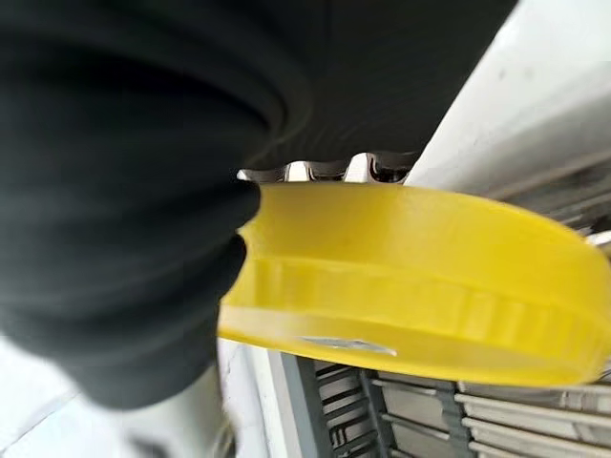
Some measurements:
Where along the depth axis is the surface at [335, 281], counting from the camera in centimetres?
10.2 centimeters
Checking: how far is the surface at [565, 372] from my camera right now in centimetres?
11.1 centimeters
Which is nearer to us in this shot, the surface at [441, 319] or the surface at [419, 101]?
The surface at [419, 101]
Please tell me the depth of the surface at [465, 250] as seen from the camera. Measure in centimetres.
10.2 centimeters
